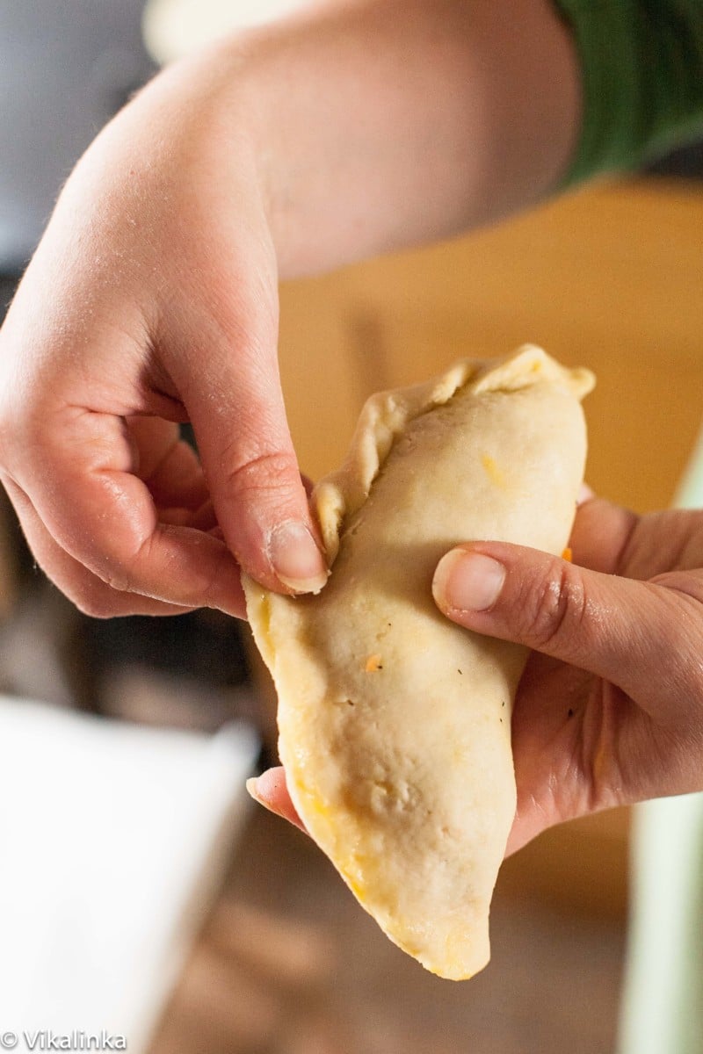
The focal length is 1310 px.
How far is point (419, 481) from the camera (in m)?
0.285
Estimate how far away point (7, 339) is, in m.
0.262
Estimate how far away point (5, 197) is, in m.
0.263
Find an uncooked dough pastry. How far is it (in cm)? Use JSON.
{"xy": [408, 662], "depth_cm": 26.8}
